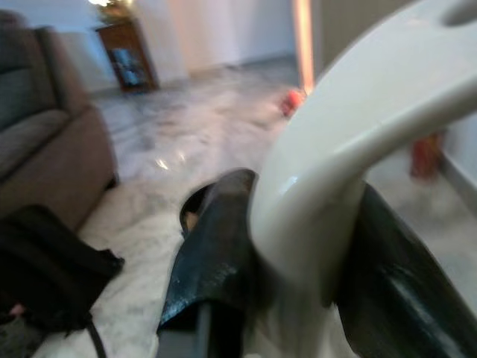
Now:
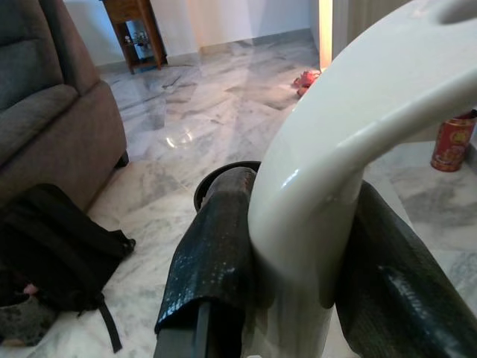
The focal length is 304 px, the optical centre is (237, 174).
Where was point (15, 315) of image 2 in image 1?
[1, 337]
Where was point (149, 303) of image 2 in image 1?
[137, 321]
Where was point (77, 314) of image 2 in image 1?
[65, 334]
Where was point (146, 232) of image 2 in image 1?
[135, 250]
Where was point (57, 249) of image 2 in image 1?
[45, 269]
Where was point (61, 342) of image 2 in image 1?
out of view
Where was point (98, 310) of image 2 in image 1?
[85, 330]
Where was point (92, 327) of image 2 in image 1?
[79, 346]
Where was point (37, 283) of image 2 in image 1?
[25, 303]
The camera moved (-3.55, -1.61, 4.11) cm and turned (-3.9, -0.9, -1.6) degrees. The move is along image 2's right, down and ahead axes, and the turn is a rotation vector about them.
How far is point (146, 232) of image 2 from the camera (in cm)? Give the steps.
Same point in image 1: (135, 250)
Lens distortion: small
Corrected for the turn = (135, 250) rotated by (3.9, 0.9, 1.6) degrees = (140, 225)
Disparity in y = 225 - 232 = -7 px, too small to triangulate
Depth ≈ 120.1 cm
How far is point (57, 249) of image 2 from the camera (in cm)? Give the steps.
Same point in image 1: (45, 269)
Lens distortion: small
Corrected for the turn = (45, 269) rotated by (3.9, 0.9, 1.6) degrees = (53, 241)
Disparity in y = 241 - 249 = -8 px, too small to triangulate
Depth ≈ 92.1 cm
